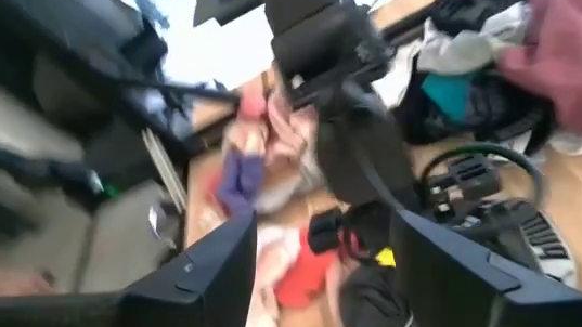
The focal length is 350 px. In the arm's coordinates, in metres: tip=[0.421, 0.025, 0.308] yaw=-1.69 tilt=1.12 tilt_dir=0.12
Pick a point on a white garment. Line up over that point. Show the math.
White garment: pixel (571, 144)
Spot straight below the gripper: below the image
Error right in the image ≈ 0.177 m
Error up in the image ≈ 0.207 m
Image right, in the arm's axes = (cos(yaw), sin(yaw)) = (cos(-1.69), sin(-1.69)) = (-0.119, -0.993)
Image up, in the arm's axes = (-sin(yaw), cos(yaw)) = (0.993, -0.119)
Move = error right * image right + error up * image up = 0.177 * (-0.119, -0.993) + 0.207 * (0.993, -0.119) = (0.184, -0.200) m
Target = tip + move = (0.421, 0.025) + (0.184, -0.200) = (0.605, -0.175) m
Length of the move = sqrt(0.184^2 + (-0.200)^2) = 0.272 m
Lined up to begin with (within 0.02 m)? 0.272 >= 0.02, so no
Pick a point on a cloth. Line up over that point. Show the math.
Cloth: pixel (451, 55)
Spot straight below the gripper: below the image
Error right in the image ≈ 0.095 m
Error up in the image ≈ 0.342 m
Image right, in the arm's axes = (cos(yaw), sin(yaw)) = (cos(-1.69), sin(-1.69)) = (-0.119, -0.993)
Image up, in the arm's axes = (-sin(yaw), cos(yaw)) = (0.993, -0.119)
Move = error right * image right + error up * image up = 0.095 * (-0.119, -0.993) + 0.342 * (0.993, -0.119) = (0.328, -0.135) m
Target = tip + move = (0.421, 0.025) + (0.328, -0.135) = (0.749, -0.110) m
Length of the move = sqrt(0.328^2 + (-0.135)^2) = 0.355 m
Lined up to begin with (within 0.02 m)? 0.355 >= 0.02, so no
